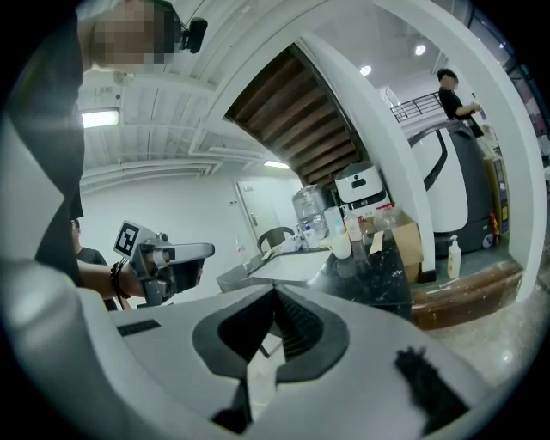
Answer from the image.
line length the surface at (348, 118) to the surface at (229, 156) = 240 cm
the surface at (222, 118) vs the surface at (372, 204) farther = the surface at (222, 118)
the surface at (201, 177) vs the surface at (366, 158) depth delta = 41 cm
